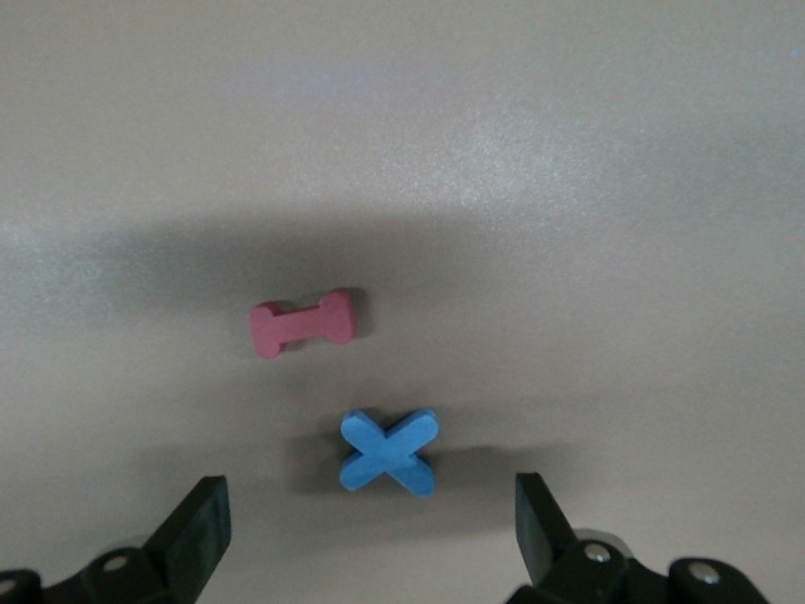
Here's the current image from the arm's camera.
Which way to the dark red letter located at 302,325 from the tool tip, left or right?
Left.
